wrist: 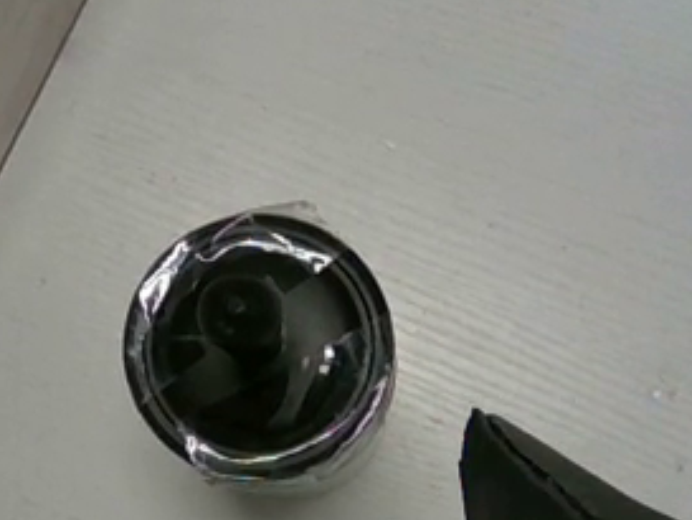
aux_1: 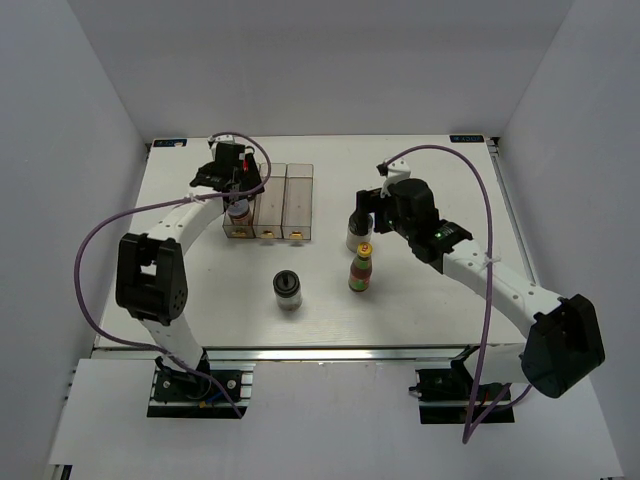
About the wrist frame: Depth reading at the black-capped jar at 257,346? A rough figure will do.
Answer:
195 millimeters.
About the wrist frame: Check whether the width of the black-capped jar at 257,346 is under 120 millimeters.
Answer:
Yes.
